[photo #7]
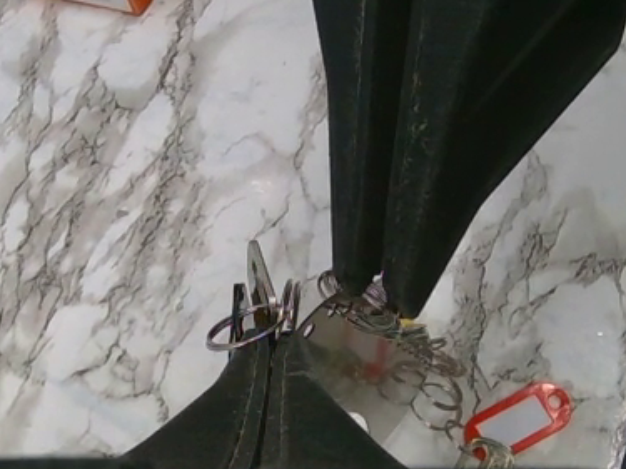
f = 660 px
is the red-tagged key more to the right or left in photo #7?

right

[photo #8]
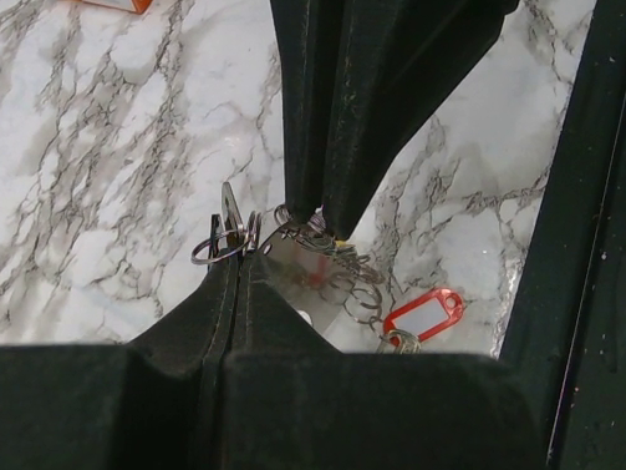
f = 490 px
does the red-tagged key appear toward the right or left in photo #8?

right

